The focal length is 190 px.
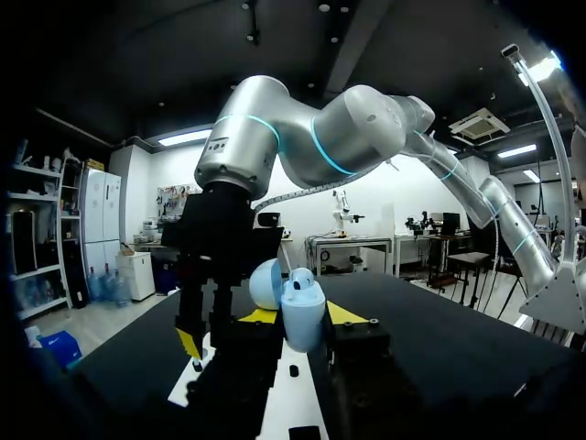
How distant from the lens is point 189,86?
6.763 ft

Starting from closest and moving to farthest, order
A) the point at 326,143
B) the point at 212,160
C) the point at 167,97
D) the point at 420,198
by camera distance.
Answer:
1. the point at 212,160
2. the point at 326,143
3. the point at 167,97
4. the point at 420,198

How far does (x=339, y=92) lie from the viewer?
236.0 centimetres

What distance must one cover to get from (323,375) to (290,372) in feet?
0.134

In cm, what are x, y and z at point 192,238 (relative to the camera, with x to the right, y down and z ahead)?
(-11.1, 0.8, 16.5)

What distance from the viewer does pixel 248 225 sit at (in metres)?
0.214

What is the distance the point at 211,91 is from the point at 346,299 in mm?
3517

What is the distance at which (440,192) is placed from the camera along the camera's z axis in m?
3.397

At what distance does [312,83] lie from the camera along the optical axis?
8.036ft

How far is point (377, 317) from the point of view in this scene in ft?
1.089

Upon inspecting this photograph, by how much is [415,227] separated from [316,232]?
1.607m

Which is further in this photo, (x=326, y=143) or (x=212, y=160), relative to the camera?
(x=326, y=143)

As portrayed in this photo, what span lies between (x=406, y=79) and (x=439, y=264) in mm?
3262

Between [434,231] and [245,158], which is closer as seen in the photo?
[245,158]

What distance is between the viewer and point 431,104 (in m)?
2.569

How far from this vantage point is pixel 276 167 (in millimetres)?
3067

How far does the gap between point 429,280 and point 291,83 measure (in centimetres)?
374.4

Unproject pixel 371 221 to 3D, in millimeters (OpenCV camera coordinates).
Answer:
(1112, -162, 3192)

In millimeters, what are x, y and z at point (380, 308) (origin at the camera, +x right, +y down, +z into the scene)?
(160, 168, 372)

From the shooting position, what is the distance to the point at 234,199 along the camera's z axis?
188 mm

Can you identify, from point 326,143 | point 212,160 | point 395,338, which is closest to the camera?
point 212,160

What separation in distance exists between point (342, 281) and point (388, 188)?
3.148 m

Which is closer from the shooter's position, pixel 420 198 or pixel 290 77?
pixel 290 77
